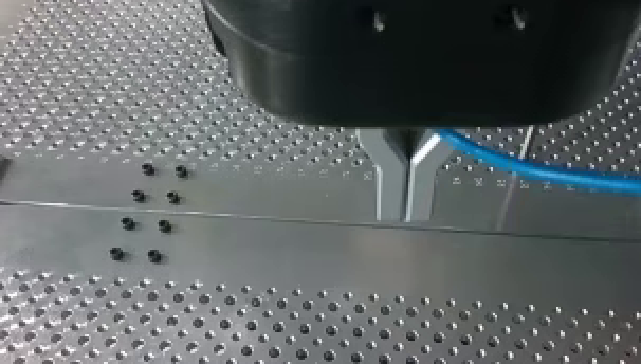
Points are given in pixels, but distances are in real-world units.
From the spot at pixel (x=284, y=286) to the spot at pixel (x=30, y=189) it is 0.246 m.
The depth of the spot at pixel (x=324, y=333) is 0.479 m.
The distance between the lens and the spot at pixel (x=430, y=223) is 0.542 m.
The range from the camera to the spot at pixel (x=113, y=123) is 0.627 m.
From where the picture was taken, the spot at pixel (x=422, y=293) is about 0.498 m away.
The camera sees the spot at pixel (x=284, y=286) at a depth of 0.505 m.
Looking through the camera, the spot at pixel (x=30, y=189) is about 0.576 m away.
